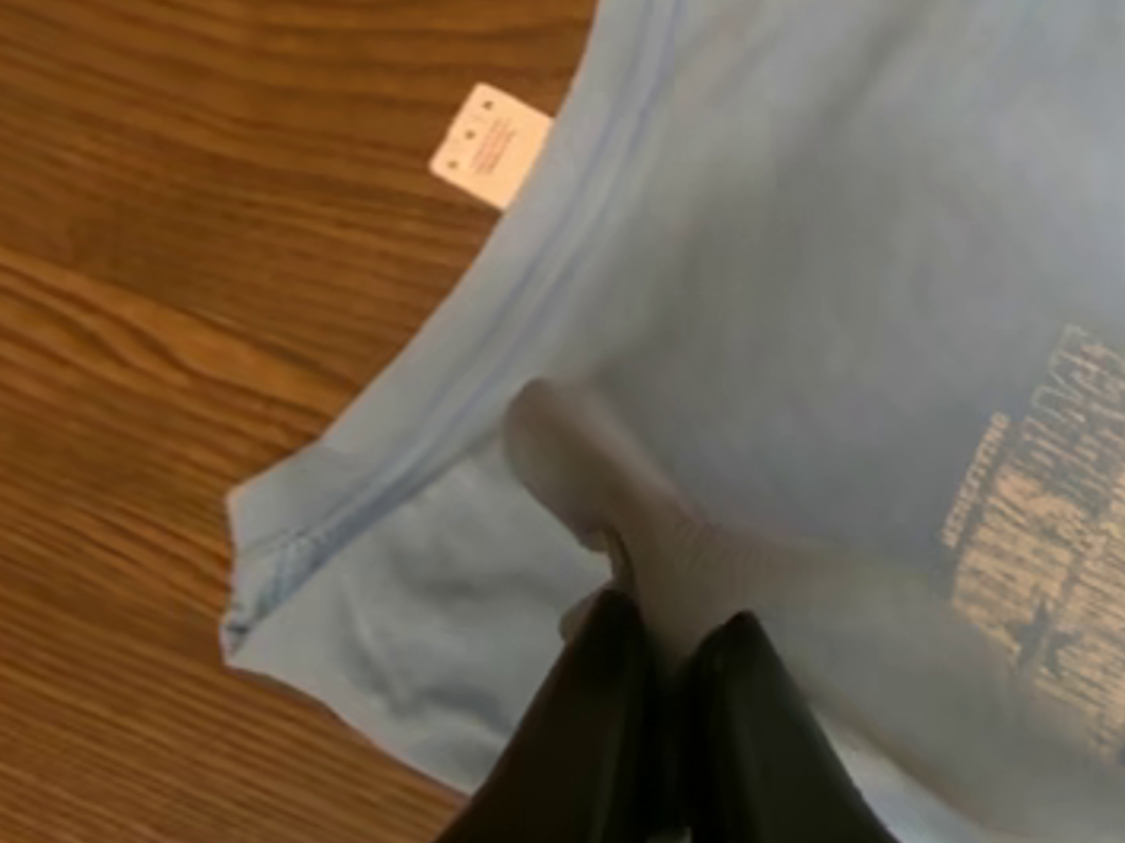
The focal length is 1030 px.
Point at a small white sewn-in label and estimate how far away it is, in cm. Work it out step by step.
Pixel: (489, 153)
Edge pixels: (466, 192), (515, 99)
Size in the image = √((515 − 466)² + (192 − 99)²) = 105 px
True size ≈ 2.7 cm
Distance from the camera = focal length × true size / size in the image = 1030 × 2.7 / 105 = 26.5 cm
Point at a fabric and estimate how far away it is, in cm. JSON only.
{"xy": [1088, 248], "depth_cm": 25.0}
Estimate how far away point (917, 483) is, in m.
0.247
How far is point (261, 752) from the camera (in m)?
0.250
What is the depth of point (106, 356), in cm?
26.1
